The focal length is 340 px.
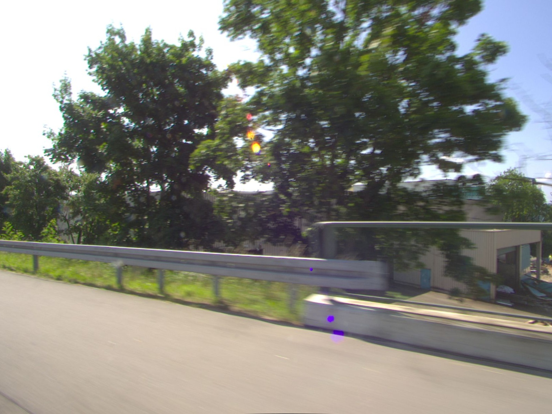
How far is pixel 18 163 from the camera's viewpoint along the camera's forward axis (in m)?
19.5

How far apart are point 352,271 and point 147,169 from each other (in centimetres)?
851

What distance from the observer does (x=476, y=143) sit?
608 centimetres

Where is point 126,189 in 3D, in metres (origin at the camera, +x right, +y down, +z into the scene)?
(-6.35, -0.70, 14.65)

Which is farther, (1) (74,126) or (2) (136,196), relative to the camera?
(2) (136,196)

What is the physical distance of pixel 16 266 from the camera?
30.4 ft

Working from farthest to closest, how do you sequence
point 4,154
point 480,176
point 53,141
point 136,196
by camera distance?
point 4,154
point 136,196
point 53,141
point 480,176

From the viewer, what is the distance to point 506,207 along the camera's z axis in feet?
29.4

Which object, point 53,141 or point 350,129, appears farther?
point 53,141

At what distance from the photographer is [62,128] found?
44.1ft

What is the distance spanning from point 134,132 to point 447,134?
12.2 m

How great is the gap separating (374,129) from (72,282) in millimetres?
6539

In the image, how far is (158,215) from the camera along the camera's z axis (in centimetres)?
1359

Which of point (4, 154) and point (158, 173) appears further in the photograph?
point (4, 154)

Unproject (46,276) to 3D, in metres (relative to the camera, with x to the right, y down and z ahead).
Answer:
(-5.22, 1.51, 7.83)

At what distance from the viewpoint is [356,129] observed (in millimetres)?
5898

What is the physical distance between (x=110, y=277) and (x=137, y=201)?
7767mm

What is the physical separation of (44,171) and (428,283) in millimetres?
32553

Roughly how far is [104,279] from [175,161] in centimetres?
676

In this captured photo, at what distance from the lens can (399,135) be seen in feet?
20.2

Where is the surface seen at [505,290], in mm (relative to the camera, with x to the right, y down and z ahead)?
(21819, 7598, 31321)

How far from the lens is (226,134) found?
877 cm

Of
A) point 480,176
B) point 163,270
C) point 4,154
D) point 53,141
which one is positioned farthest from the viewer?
point 4,154
